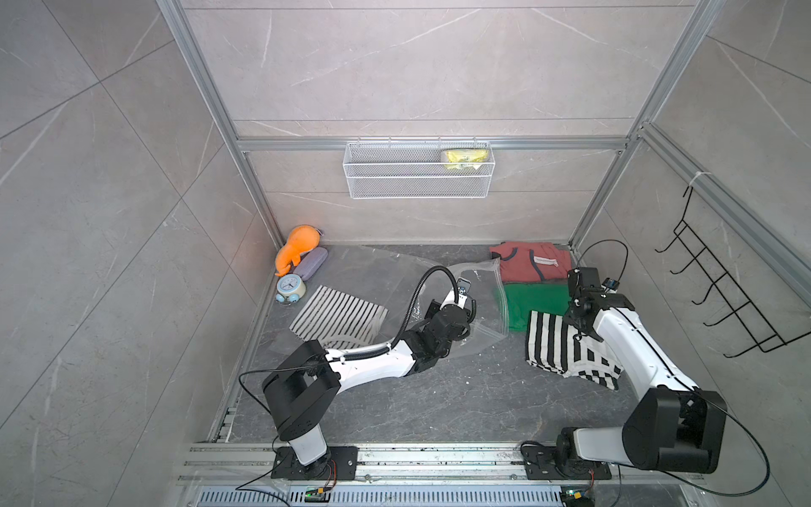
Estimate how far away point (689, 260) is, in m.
0.76
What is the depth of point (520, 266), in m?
1.13
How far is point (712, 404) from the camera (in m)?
0.41
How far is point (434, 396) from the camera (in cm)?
85.4
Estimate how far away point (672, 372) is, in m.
0.45
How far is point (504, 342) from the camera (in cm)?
96.0
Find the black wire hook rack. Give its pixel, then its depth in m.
(737, 303), 0.659 m
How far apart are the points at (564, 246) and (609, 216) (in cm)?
19.6
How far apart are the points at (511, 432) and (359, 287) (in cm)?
64.9
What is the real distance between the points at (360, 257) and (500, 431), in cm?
74.3
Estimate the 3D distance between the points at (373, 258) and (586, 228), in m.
0.83
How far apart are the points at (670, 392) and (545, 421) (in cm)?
45.6
